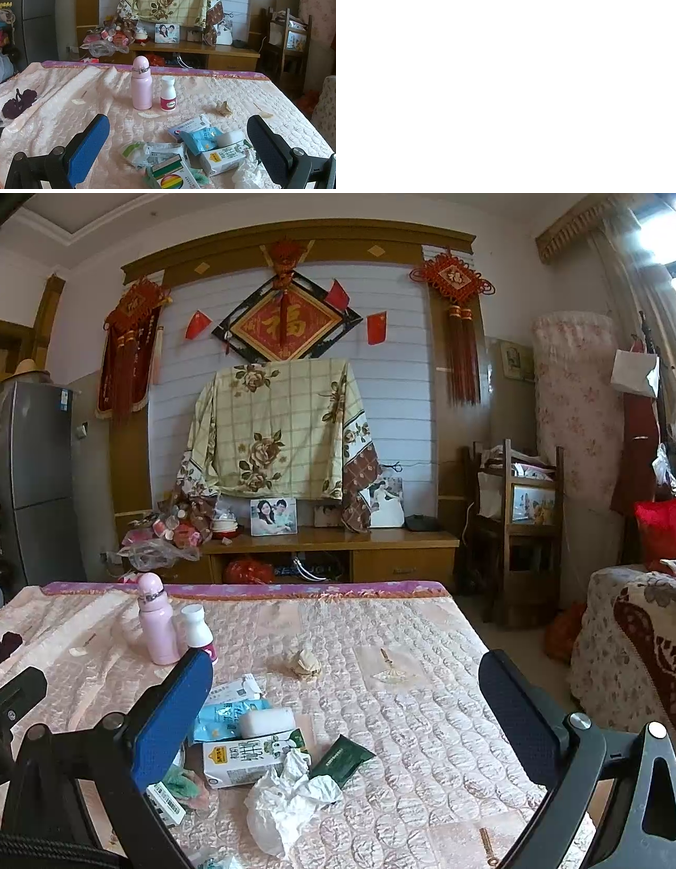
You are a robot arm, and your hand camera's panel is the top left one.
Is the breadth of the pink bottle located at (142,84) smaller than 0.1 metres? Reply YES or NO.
YES
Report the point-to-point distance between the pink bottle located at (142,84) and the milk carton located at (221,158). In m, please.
The Euclidean distance from the pink bottle located at (142,84) to the milk carton located at (221,158) measures 0.304 metres.
